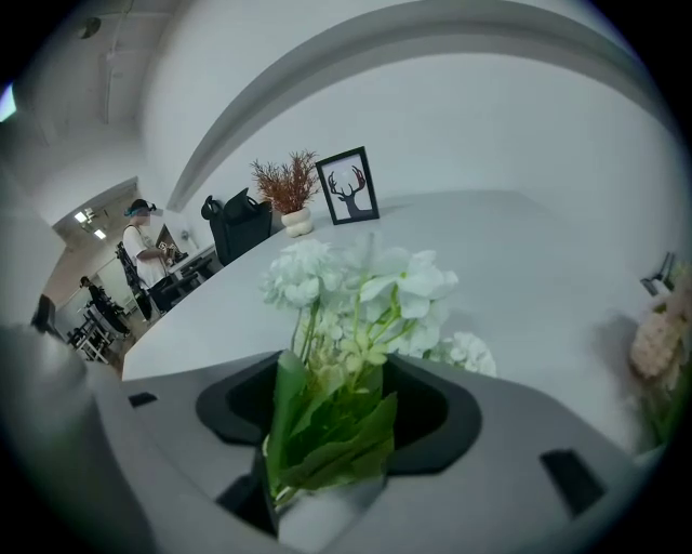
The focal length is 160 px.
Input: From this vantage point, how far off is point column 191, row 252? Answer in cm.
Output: About 184.6 cm
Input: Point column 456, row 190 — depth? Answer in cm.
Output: About 52.5 cm
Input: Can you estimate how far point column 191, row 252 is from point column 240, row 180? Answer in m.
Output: About 1.704 m
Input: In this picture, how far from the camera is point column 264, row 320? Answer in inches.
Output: About 8.4 in
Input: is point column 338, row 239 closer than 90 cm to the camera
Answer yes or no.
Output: Yes
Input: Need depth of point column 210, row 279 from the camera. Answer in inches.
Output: About 17.7 in
